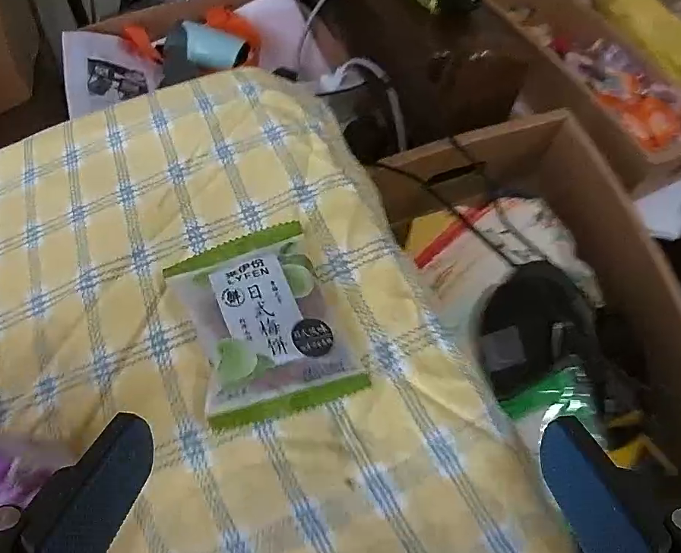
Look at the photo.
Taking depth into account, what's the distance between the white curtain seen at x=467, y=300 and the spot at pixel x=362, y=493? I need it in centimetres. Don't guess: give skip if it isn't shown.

skip

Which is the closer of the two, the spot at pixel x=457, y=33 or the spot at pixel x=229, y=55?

spot at pixel x=457, y=33

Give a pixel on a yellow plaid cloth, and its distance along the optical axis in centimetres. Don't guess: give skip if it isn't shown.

x=61, y=251, 20.9 centimetres

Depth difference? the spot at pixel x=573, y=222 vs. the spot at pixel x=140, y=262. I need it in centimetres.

21.0

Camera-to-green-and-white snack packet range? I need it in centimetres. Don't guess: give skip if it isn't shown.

18.1

